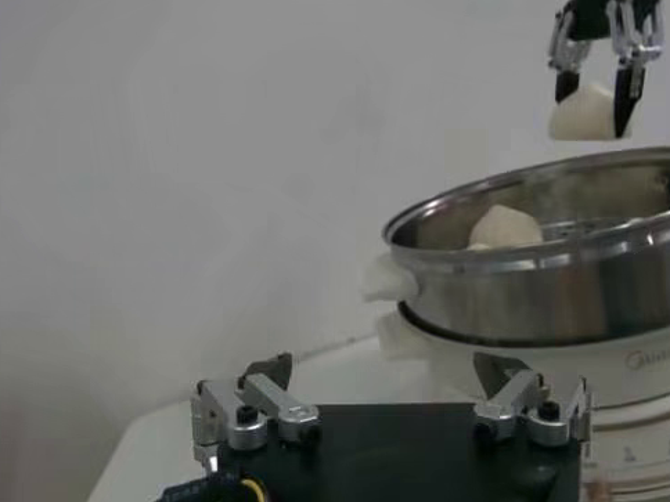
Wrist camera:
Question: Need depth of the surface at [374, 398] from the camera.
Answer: 56.6 cm

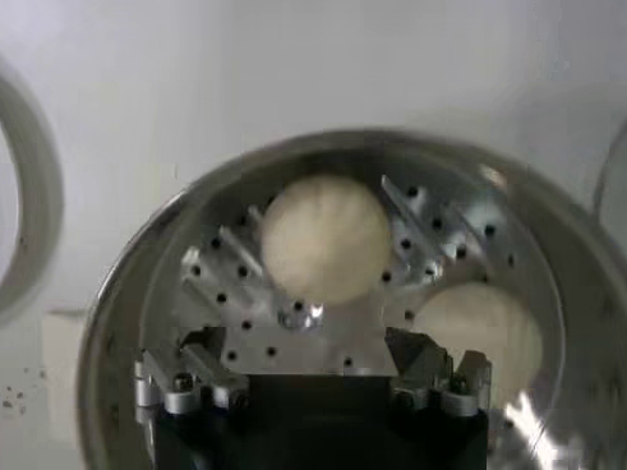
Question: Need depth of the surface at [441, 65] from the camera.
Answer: 39.0 cm

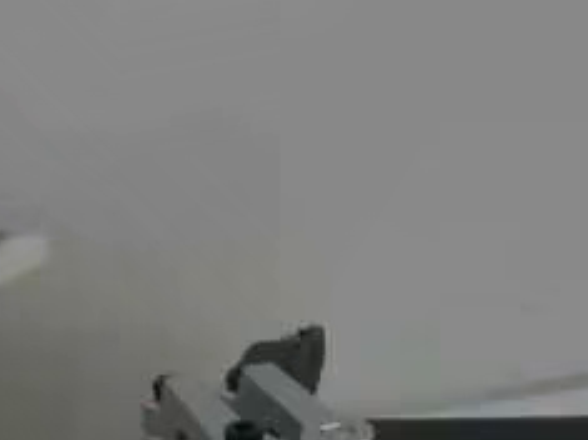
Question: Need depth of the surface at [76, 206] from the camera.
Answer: 73.4 cm

